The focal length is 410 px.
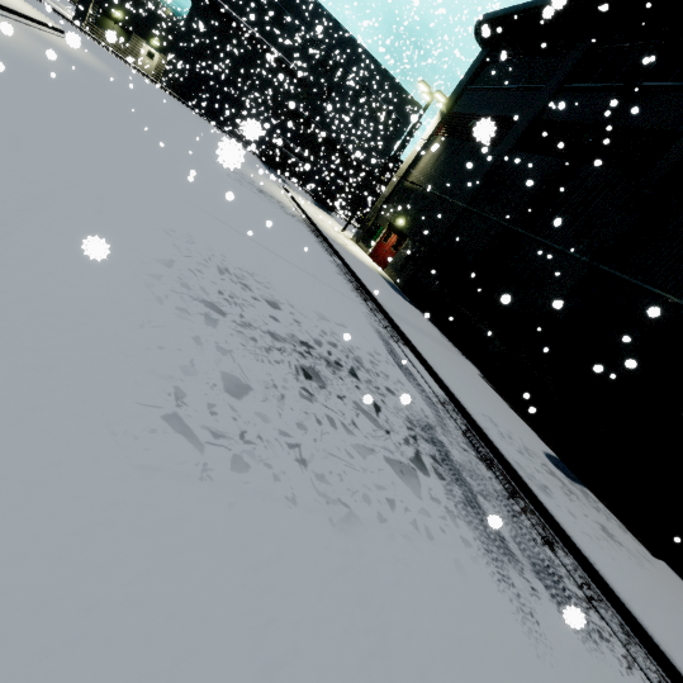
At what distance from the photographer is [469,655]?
334cm

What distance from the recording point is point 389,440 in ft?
19.4

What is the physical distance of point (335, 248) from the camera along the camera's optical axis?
18730mm

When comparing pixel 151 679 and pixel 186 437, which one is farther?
pixel 186 437

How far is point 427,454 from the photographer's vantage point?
6364 millimetres

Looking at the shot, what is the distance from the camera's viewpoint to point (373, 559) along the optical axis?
3.56 metres

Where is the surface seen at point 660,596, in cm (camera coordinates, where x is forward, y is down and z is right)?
(689, 431, 536)

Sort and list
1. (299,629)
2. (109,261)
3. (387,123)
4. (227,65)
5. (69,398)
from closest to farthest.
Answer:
(299,629)
(69,398)
(109,261)
(227,65)
(387,123)

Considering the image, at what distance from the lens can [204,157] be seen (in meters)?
18.7

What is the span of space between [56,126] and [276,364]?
7578mm

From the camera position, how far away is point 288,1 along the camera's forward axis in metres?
41.6

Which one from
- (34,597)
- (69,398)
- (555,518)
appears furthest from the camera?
(555,518)

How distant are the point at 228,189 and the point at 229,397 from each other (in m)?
13.4

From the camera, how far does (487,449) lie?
834cm

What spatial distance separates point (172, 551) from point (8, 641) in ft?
2.98

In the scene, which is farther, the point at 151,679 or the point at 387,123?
the point at 387,123

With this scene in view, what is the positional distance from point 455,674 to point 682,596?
746 centimetres

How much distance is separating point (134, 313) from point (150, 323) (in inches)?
7.9

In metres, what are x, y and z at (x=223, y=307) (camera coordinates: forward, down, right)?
(6.14, -0.51, -1.81)

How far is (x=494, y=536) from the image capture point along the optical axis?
548 centimetres

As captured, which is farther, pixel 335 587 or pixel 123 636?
pixel 335 587

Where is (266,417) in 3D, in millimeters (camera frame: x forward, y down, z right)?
(4374, 844, -826)

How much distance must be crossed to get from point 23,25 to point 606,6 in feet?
71.7
